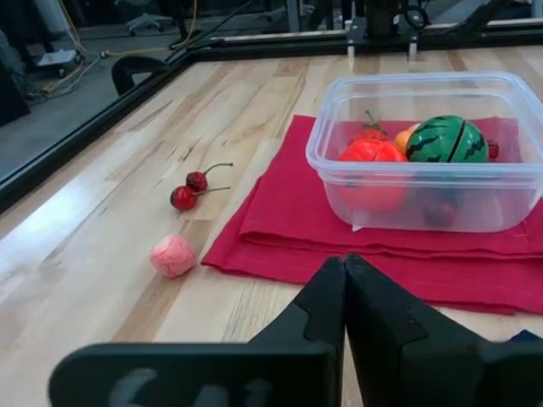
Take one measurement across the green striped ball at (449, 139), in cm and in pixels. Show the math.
True size: about 5.4 cm
Edges: (410, 139), (484, 139)
Size in the image = 484 - 410 = 74 px
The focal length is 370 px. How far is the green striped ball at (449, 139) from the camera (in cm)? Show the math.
Depth = focal length * true size / size in the image = 370 * 5.4 / 74 = 27.0 cm
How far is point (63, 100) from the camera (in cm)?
306.7
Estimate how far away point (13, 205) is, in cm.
37.0
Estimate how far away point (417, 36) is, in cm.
63.5
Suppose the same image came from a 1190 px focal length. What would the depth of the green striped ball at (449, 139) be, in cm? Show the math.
Depth = focal length * true size / size in the image = 1190 * 5.4 / 74 = 86.8 cm
